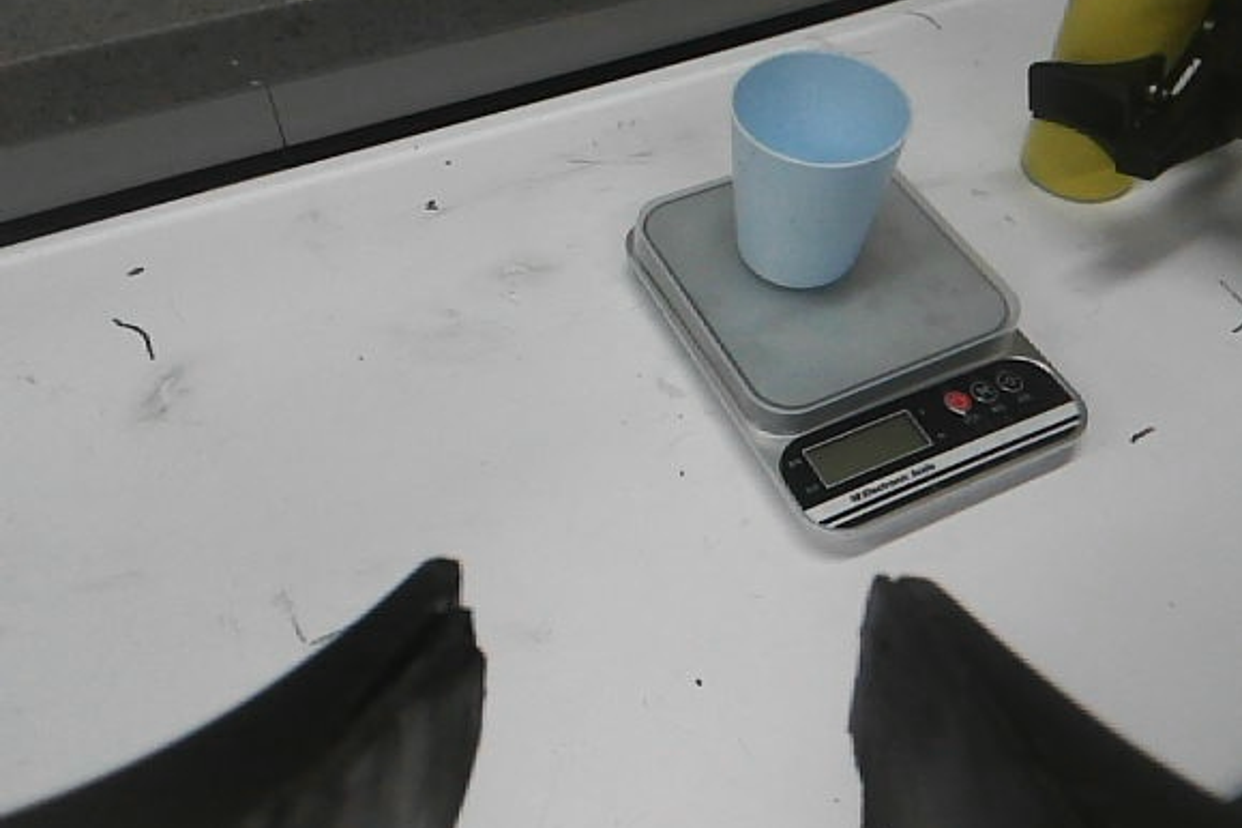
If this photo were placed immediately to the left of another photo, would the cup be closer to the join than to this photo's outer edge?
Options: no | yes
yes
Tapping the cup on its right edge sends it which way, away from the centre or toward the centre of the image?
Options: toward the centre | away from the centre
toward the centre
